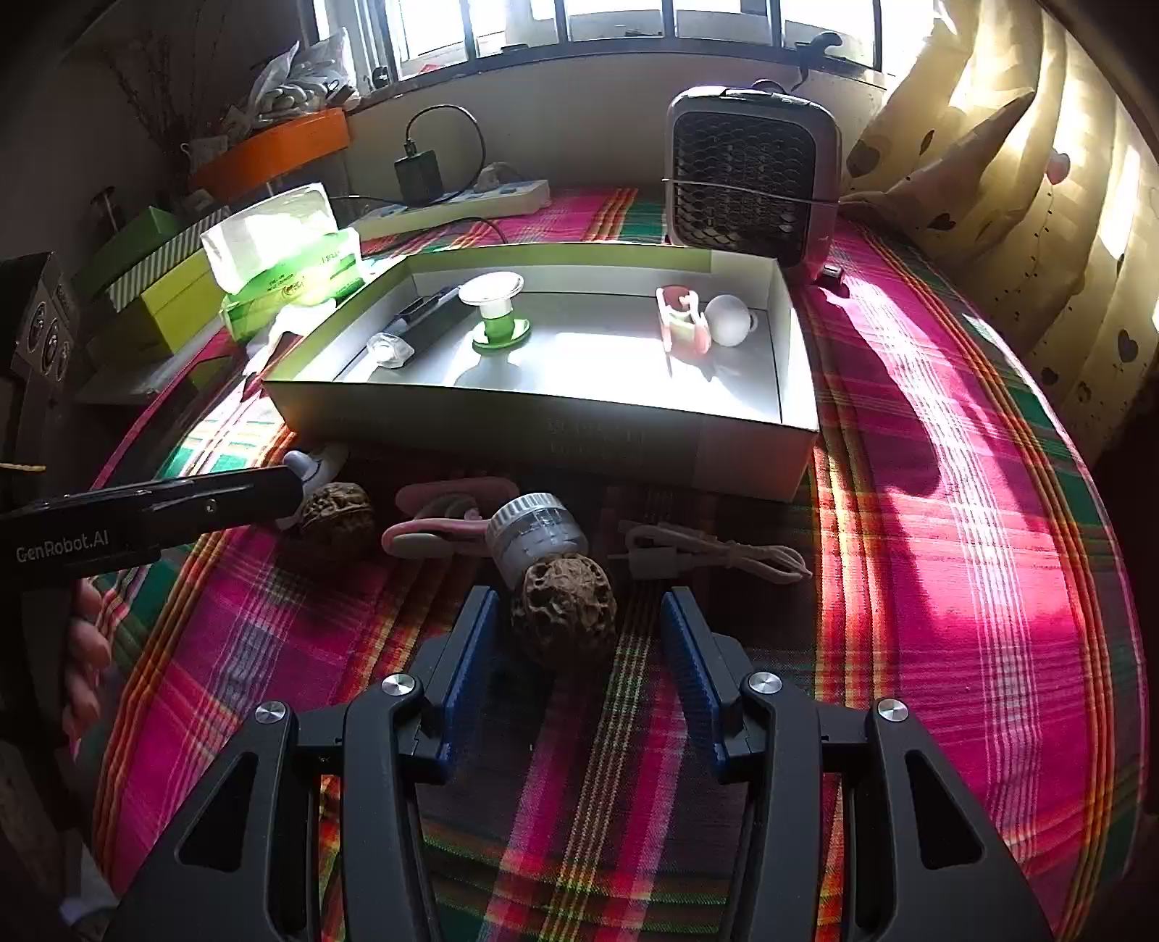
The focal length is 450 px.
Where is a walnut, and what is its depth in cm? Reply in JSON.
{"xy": [565, 606], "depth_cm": 10.6}
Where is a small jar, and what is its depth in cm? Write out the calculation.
Location: (533, 527)
Edges: (492, 555), (571, 515)
Span in the image = sqrt((571 - 492)^2 + (555 - 515)^2) = 89 px
Physical span: about 2.6 cm
Depth = focal length * physical span / span in the image = 450 * 2.6 / 89 = 13.1 cm
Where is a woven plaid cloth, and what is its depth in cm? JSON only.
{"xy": [947, 521], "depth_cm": 13.2}
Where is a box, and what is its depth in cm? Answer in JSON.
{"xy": [593, 312], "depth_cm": 23.9}
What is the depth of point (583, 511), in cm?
15.5
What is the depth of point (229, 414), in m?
0.235
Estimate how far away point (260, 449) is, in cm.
20.2
